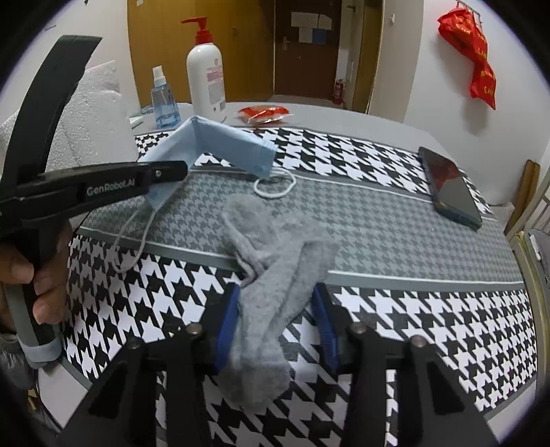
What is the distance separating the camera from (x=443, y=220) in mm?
175

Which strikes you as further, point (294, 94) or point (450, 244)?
point (294, 94)

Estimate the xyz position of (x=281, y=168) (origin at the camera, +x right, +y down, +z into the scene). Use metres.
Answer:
(0.006, -0.068, 0.212)

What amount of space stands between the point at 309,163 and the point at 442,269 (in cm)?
17.8

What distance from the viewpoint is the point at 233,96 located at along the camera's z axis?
1624 mm

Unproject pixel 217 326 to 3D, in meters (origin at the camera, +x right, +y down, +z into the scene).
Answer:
(-0.024, 0.039, 0.080)

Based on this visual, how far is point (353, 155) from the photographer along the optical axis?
0.246 meters

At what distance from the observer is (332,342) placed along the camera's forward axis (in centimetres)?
7.3

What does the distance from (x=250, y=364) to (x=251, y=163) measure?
0.168 m

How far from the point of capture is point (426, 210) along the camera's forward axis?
18.4 cm

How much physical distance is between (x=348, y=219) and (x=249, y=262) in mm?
95

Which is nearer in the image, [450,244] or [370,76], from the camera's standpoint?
[450,244]

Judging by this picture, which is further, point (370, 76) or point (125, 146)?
point (370, 76)

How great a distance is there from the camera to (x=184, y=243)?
6.09 inches

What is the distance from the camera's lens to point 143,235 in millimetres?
159

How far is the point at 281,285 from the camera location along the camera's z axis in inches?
4.34

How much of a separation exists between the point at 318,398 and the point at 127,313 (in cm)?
13.4

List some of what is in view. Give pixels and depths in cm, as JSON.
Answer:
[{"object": "grey sock", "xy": [272, 275], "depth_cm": 11.5}]
